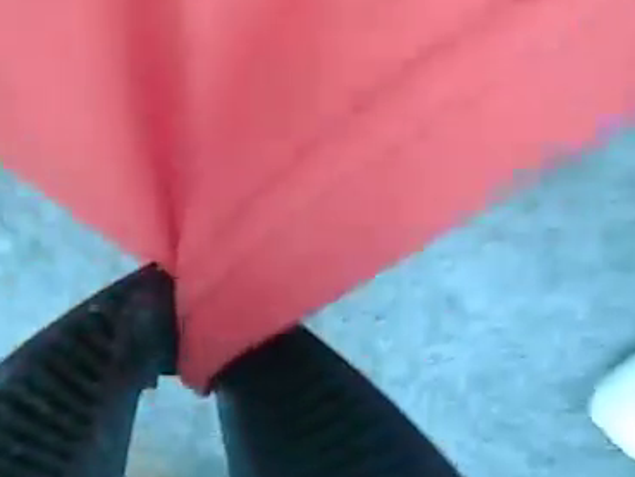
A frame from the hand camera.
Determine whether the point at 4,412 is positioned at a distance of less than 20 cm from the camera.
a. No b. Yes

b

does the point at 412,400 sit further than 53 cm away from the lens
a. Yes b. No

b

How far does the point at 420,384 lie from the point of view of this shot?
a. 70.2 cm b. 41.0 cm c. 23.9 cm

c

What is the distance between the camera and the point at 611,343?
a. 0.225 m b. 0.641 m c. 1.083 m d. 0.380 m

a

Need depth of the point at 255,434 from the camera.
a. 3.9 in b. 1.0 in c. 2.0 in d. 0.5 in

a

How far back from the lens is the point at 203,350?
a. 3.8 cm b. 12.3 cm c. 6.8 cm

b

